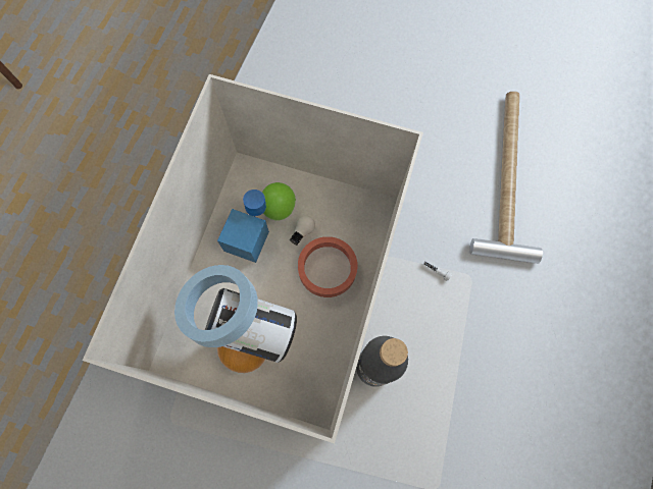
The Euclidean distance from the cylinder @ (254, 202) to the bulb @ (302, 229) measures 3.7 inches.
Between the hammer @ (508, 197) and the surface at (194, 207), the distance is 20.1 inches.
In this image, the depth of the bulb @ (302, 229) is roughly 33.0 inches.
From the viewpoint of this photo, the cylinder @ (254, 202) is 31.1 inches away.
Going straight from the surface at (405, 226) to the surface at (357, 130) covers 8.7 inches.
